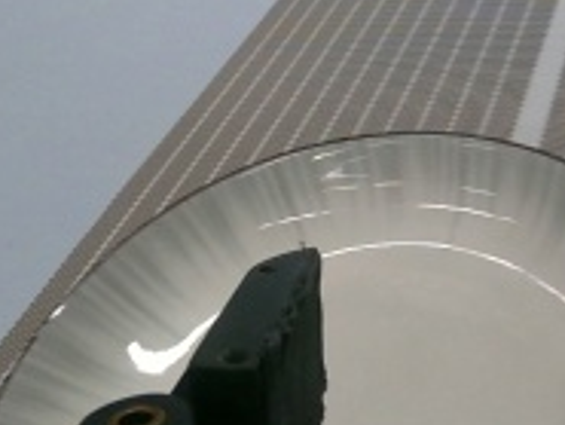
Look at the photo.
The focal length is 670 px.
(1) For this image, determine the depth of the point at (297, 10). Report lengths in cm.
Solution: 35.8 cm
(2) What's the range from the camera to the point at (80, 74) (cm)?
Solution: 37.9 cm
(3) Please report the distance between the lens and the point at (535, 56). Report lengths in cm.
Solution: 26.7 cm
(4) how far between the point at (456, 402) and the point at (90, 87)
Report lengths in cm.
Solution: 26.9 cm
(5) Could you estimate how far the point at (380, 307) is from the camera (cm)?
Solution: 19.3 cm
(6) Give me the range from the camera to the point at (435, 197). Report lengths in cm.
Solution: 20.3 cm
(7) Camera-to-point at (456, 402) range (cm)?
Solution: 16.4 cm
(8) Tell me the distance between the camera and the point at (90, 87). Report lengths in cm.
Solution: 36.6 cm
